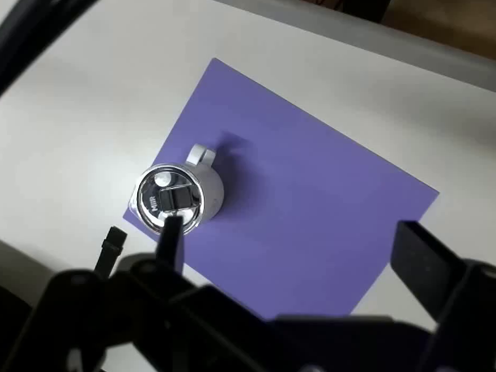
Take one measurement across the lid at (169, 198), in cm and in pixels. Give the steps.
True size: about 7.8 cm
Opposite edges: (134, 198), (201, 198)
Apparent size = 201 - 134 = 67 px
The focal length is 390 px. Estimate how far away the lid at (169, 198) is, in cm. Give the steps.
Distance from the camera = focal length * true size / apparent size = 390 * 7.8 / 67 = 45.4 cm
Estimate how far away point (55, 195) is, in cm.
59.7
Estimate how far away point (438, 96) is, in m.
0.45
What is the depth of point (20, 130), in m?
0.60
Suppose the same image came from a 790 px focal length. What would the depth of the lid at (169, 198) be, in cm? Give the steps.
Distance from the camera = focal length * true size / apparent size = 790 * 7.8 / 67 = 92.0 cm
